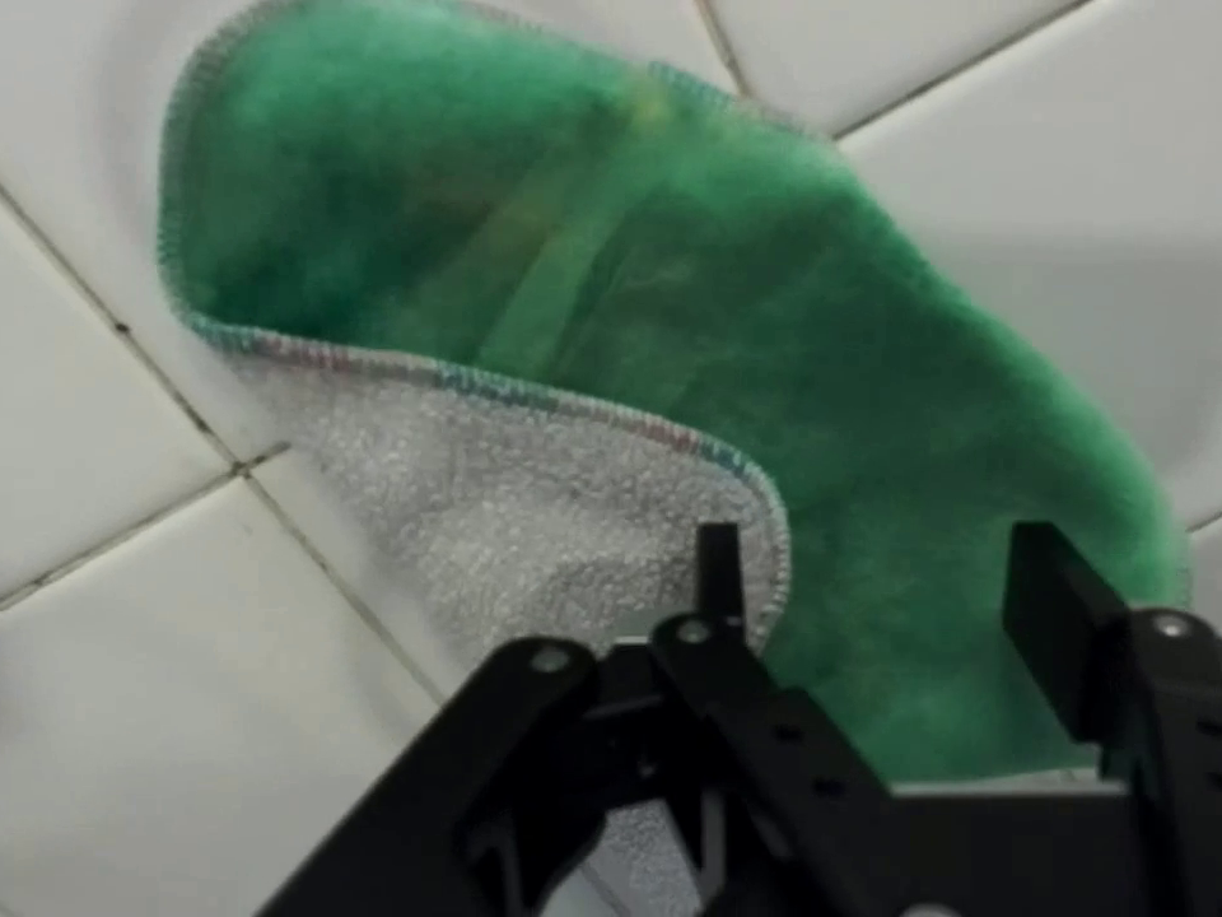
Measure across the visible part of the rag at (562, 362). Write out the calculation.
True size ≈ 19.4 cm
Edges: (158, 232), (1185, 564)
Size in pixels = sqrt((1185 - 158)^2 + (564 - 232)^2) = 1079 px
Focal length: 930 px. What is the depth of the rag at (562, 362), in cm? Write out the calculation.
Depth = focal length * true size / size in pixels = 930 * 19.4 / 1079 = 16.7 cm
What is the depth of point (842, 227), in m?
0.156
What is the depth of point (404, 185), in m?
0.147
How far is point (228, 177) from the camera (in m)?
0.142
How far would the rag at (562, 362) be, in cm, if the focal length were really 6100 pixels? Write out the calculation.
Depth = focal length * true size / size in pixels = 6100 * 19.4 / 1079 = 109.7 cm
